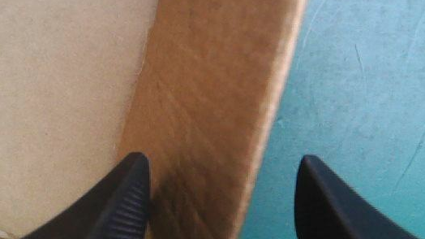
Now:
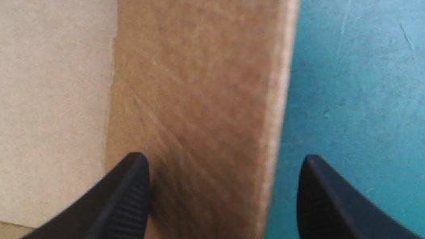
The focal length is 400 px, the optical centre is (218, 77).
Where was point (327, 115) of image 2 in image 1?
[279, 122]
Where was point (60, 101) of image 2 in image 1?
[3, 78]
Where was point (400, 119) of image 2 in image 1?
[344, 132]
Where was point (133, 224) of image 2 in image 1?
on the gripper
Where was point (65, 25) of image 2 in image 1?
out of view
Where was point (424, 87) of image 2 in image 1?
[368, 105]
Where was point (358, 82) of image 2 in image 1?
[311, 94]
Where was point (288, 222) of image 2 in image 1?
hidden
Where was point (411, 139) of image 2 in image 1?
[351, 152]
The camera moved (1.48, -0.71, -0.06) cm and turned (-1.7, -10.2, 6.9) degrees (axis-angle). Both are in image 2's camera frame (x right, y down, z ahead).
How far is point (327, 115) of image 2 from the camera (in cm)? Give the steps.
In image 1: (279, 122)
Lens distortion: small
Without the rotation = (279, 122) rotated by (1.7, 10.2, -6.9) degrees = (359, 99)
Parallax in x = 359 - 327 = 32 px
Pixels from centre = 359 - 218 = 141 px
Depth = (focal length · move right - pixels from centre · move ahead) / parallax = (400 · 1.48 - 141 · (-0.06)) / 32 = (592 - (-8.46)) / 32 = 600.46 / 32 = 18.8 cm
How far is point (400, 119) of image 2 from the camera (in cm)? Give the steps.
In image 1: (344, 132)
Lens distortion: small
Without the rotation = (344, 132) rotated by (1.7, 10.2, -6.9) degrees = (433, 103)
Parallax in x = 433 - 400 = 33 px
Pixels from centre = 433 - 218 = 215 px
Depth = (focal length · move right - pixels from centre · move ahead) / parallax = (400 · 1.48 - 215 · (-0.06)) / 33 = (592 - (-12.9)) / 33 = 604.9 / 33 = 18.3 cm
